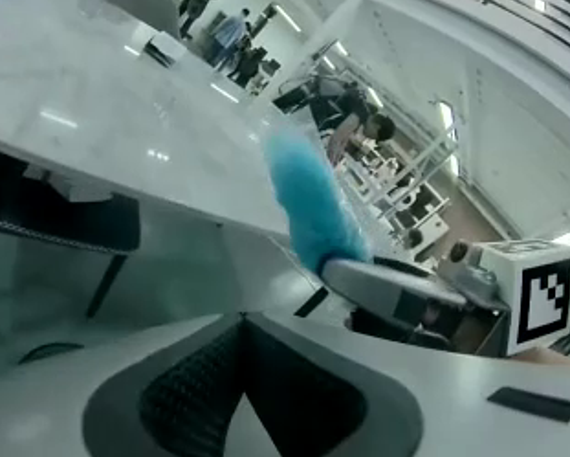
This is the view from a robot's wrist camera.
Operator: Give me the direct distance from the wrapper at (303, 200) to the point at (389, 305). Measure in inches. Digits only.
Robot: 3.6
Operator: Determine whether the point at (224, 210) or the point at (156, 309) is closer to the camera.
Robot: point at (224, 210)
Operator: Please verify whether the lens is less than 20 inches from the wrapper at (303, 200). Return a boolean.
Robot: true
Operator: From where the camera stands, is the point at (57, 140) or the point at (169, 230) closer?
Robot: point at (57, 140)
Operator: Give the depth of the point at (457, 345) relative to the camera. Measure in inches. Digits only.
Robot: 7.4
